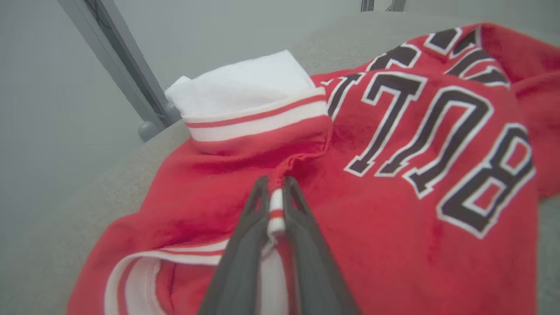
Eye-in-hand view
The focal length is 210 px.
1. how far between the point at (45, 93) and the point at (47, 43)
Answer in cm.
about 7.1 centimetres
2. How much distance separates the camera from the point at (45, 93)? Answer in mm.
about 299 millimetres
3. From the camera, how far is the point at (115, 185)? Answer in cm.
about 16.6 centimetres
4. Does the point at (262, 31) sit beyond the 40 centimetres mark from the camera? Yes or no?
yes
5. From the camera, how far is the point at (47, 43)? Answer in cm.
about 28.0 centimetres
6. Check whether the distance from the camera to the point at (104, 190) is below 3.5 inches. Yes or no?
no
